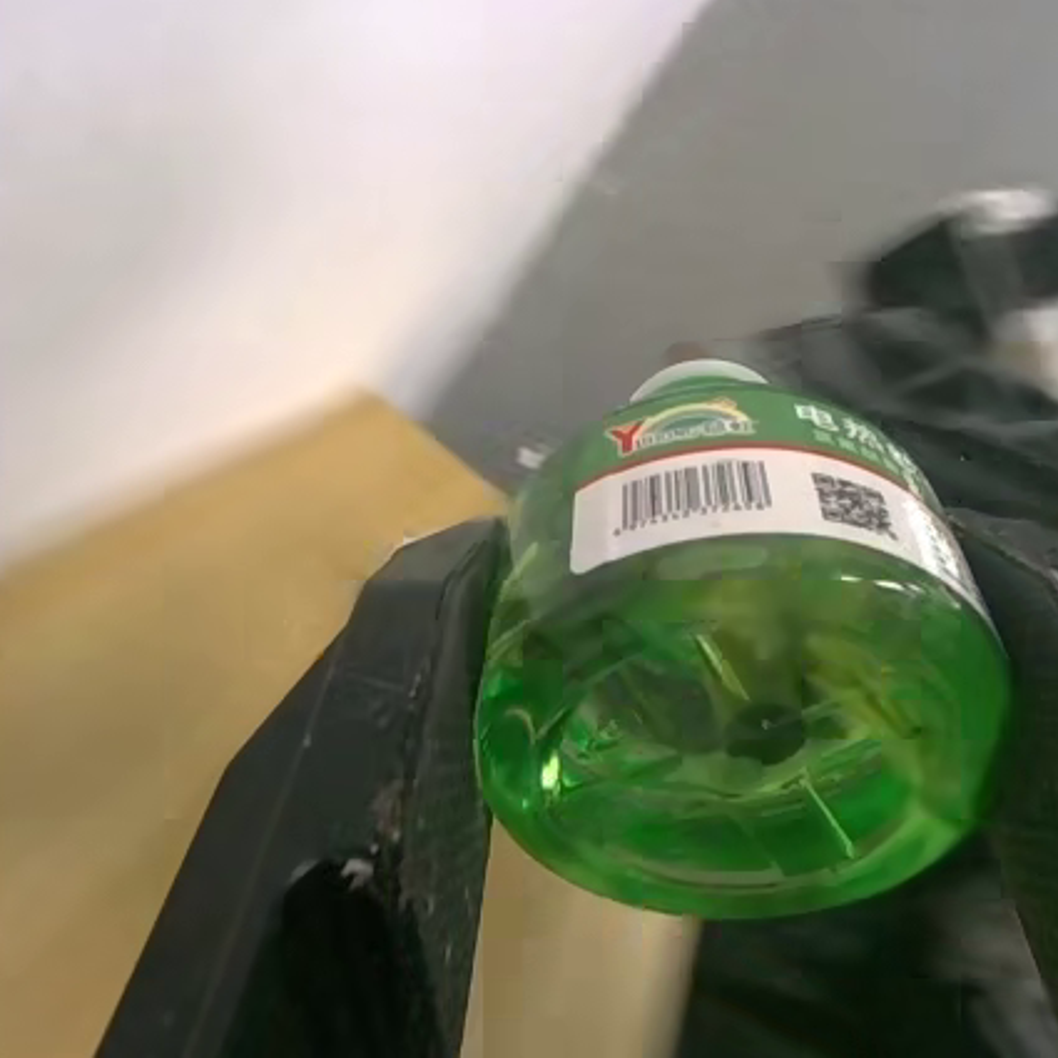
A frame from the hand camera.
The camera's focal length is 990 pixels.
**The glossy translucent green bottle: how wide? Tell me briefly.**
Just about 4.2 cm.

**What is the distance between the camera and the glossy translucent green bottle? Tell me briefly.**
Looks like 7.7 cm.

